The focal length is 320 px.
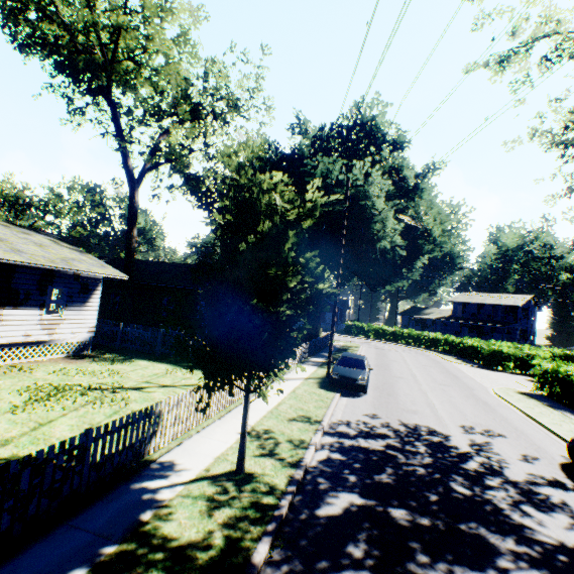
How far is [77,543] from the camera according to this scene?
16.1 ft

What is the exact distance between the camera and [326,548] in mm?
5601

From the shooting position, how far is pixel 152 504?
597 centimetres

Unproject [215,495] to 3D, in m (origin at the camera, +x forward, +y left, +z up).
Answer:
(6.47, 1.43, -4.15)

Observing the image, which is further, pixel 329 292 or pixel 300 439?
pixel 300 439

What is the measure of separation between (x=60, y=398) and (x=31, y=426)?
219 centimetres

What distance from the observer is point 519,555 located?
19.8 feet

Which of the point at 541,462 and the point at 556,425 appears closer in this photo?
the point at 541,462

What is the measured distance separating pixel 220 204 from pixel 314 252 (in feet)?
10.1

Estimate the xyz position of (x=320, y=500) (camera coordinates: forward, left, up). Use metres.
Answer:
(6.94, -0.70, -4.54)

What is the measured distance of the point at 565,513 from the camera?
761 cm

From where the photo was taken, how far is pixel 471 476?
888 centimetres

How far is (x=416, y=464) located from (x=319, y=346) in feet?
70.7

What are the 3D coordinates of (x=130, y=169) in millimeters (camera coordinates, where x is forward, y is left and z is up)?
(22640, 11118, 8354)

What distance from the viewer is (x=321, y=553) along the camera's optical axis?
5.47 metres

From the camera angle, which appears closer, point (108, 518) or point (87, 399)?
point (108, 518)

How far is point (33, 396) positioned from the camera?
35.1 ft

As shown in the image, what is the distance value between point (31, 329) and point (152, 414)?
36.4 ft

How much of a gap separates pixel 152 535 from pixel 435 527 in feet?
17.5

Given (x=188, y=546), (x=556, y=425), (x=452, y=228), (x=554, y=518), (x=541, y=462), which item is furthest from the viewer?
(x=452, y=228)

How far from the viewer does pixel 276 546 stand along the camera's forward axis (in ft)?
18.0

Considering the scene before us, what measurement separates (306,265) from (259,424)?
604cm

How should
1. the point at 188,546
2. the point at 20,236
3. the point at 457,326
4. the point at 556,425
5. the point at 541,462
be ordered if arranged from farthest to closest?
the point at 457,326 → the point at 20,236 → the point at 556,425 → the point at 541,462 → the point at 188,546
